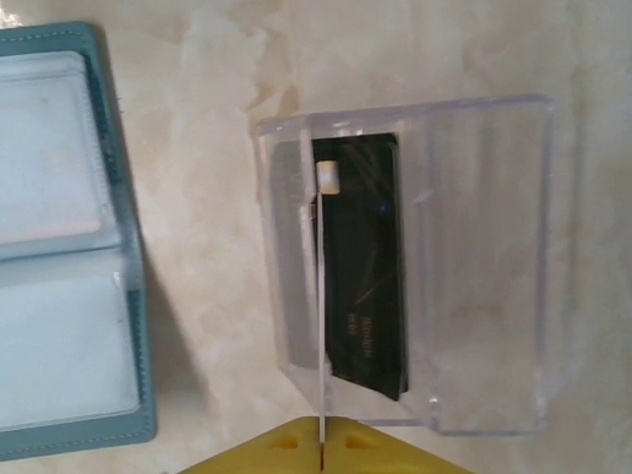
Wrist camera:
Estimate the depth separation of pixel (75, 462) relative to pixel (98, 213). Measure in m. 0.028 m.
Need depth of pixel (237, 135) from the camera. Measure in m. 0.187 m.
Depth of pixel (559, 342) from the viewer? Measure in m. 0.210 m.
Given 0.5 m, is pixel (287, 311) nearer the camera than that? Yes.
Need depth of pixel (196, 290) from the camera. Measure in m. 0.197 m.
